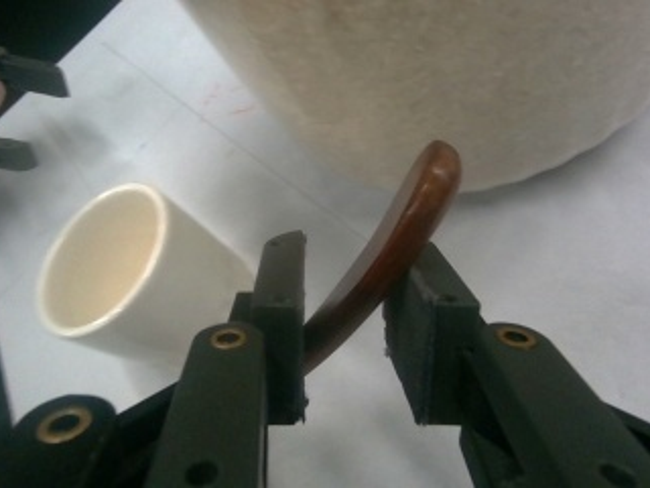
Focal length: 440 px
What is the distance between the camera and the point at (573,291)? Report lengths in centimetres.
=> 15.2
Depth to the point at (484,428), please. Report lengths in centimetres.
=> 6.8
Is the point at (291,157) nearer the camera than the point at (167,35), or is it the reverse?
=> point at (291,157)
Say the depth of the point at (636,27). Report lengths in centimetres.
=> 11.3
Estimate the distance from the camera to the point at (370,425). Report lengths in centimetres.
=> 15.9
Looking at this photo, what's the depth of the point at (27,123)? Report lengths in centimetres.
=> 41.3
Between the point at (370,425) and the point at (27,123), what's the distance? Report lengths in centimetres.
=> 43.7
